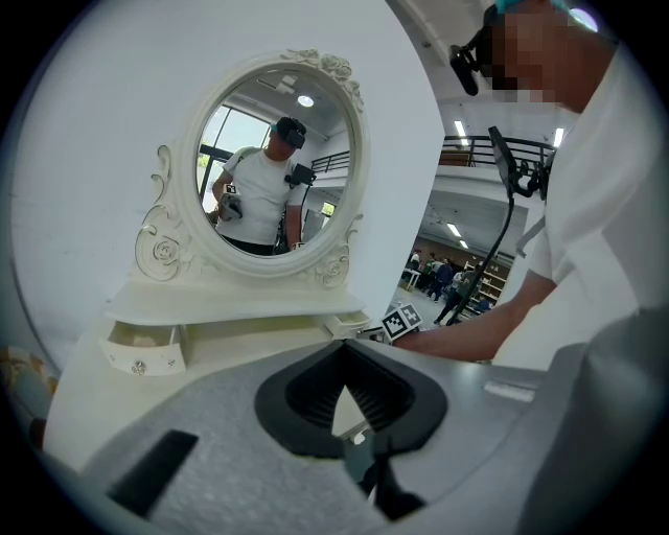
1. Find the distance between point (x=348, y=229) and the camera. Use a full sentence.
The distance between the lens and point (x=348, y=229) is 58.5 cm.
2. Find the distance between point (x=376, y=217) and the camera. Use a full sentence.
The distance between the lens and point (x=376, y=217) is 70.4 cm.
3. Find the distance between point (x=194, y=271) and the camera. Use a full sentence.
The distance between the lens and point (x=194, y=271) is 32.3 cm.
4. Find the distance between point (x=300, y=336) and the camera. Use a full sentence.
The distance between the lens and point (x=300, y=336) is 46.4 cm.
